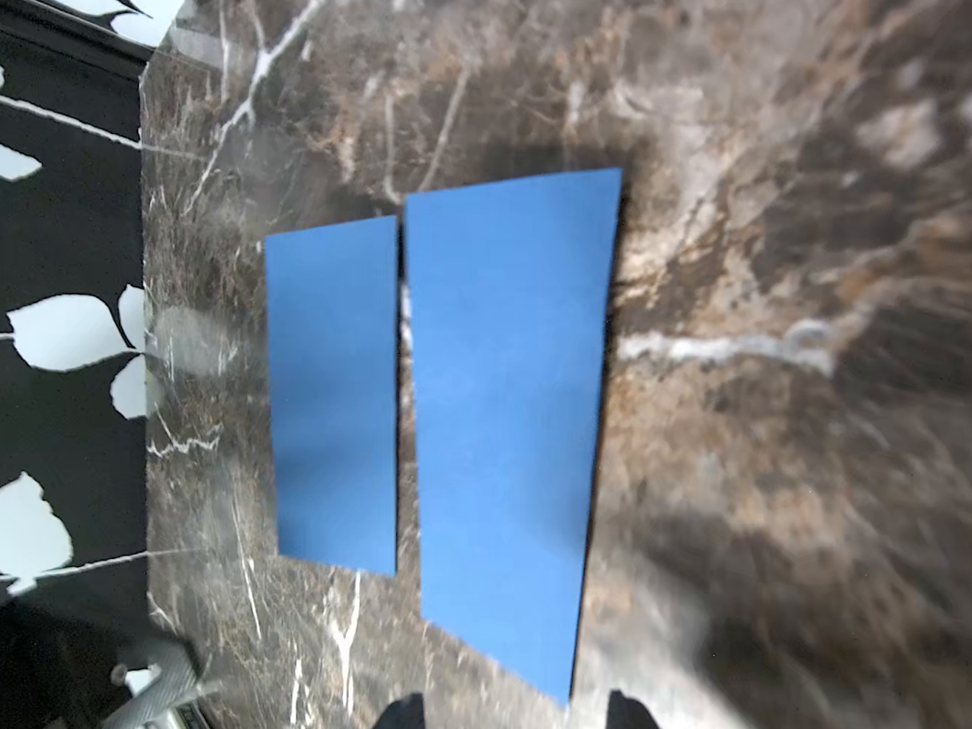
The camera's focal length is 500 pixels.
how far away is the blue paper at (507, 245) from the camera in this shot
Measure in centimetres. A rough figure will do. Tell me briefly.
The z-distance from the camera to the blue paper at (507, 245) is 13 centimetres.
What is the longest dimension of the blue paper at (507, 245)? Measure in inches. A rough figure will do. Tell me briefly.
Judging from the image, the blue paper at (507, 245) is about 5 inches long.
